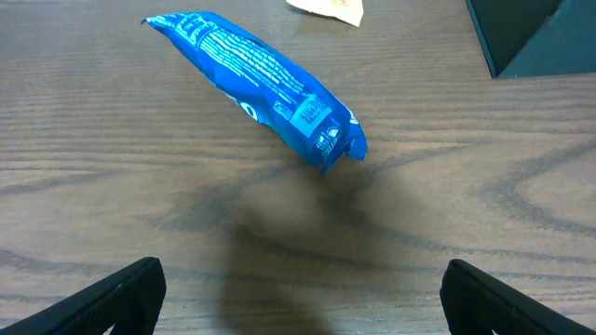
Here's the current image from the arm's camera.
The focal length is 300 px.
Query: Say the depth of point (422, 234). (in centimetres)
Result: ~19.4 cm
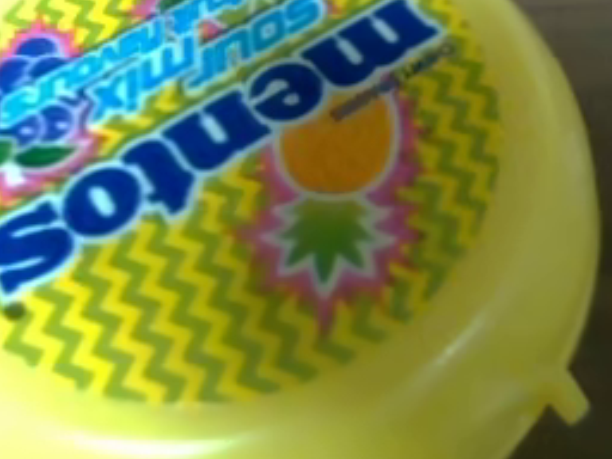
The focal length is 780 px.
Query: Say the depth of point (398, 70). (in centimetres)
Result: ~5.4 cm
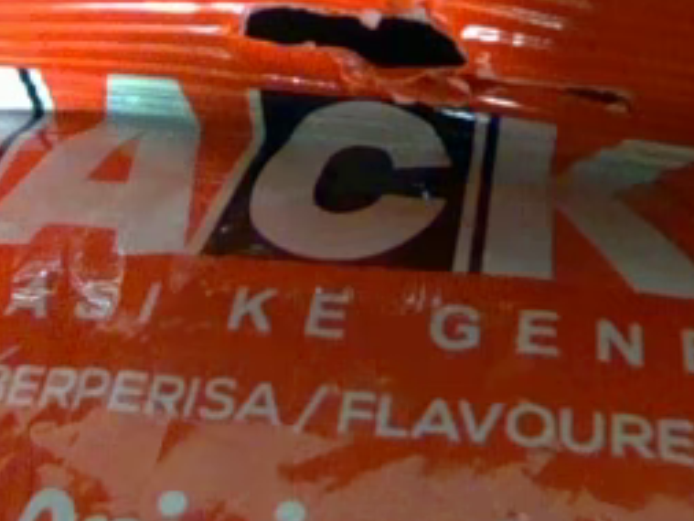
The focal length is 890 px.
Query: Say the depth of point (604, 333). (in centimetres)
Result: ~6.7 cm
